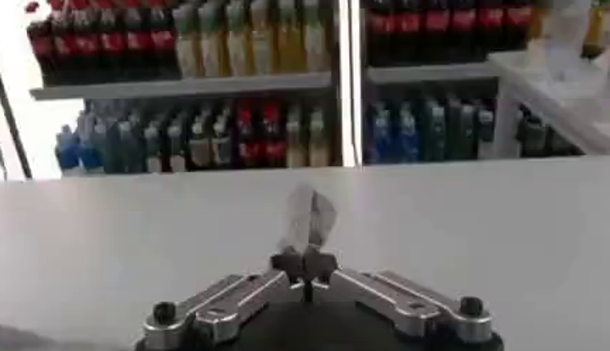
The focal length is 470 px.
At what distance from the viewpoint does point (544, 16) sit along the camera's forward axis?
3.981ft

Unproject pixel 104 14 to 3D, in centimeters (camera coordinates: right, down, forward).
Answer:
(-55.7, -44.6, 126.1)

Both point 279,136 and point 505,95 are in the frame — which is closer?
point 505,95

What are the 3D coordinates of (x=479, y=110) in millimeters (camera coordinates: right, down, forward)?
(499, -187, 1345)

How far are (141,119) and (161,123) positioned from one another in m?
0.068

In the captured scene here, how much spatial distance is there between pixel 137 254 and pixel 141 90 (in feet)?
3.170

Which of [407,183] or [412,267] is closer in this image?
[412,267]

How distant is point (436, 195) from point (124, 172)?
1.158m

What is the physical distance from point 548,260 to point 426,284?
0.114 m

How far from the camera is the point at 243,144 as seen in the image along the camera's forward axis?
4.518 feet

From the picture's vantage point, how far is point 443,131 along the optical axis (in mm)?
1337

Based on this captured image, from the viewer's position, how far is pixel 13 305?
1.278 ft

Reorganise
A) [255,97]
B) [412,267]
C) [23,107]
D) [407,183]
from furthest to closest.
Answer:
[23,107] → [255,97] → [407,183] → [412,267]

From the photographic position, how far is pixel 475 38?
1257 mm

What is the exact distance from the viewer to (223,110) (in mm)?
1495

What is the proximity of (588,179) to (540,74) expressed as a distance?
18.48 inches

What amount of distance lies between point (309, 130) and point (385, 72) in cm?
28.5

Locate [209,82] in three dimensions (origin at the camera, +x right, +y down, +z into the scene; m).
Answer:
(-0.269, -0.260, 1.290)

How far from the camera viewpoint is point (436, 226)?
18.32 inches

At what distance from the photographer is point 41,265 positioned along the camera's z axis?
437 millimetres

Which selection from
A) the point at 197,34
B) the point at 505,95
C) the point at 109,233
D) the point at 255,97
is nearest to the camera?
the point at 109,233

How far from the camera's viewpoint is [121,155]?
141.6 centimetres

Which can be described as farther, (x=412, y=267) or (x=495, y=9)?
(x=495, y=9)
